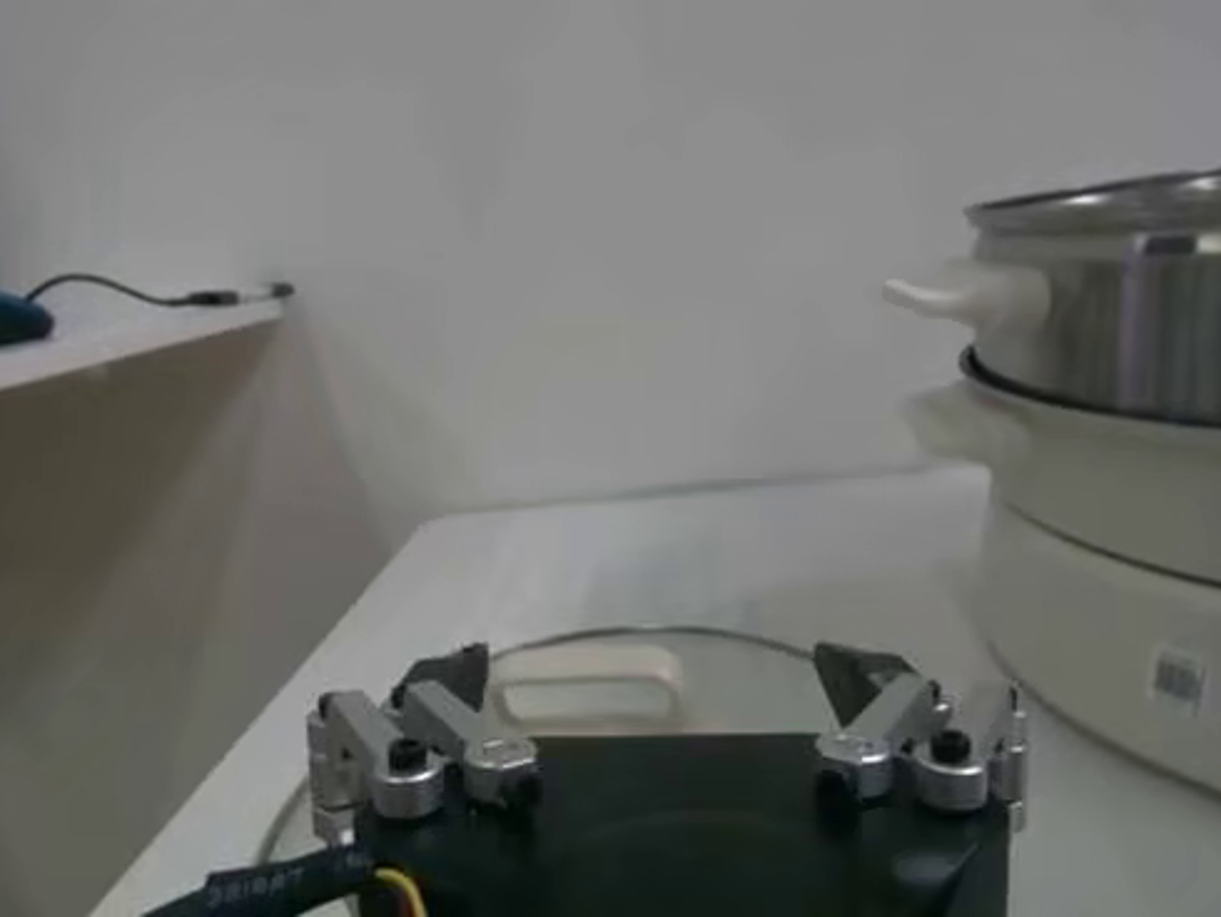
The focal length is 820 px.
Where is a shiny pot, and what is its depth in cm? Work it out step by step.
Position in the image: (1169, 297)
Edges: (1142, 180), (1142, 417)
Span in the image = 417 - 180 = 237 px
True span: about 7.9 cm
Distance = focal length * true span / span in the image = 820 * 7.9 / 237 = 27.3 cm
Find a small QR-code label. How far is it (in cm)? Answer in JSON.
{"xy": [1177, 688], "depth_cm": 29.4}
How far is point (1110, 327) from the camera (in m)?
0.286
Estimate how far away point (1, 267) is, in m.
0.707
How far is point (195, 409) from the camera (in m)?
0.727
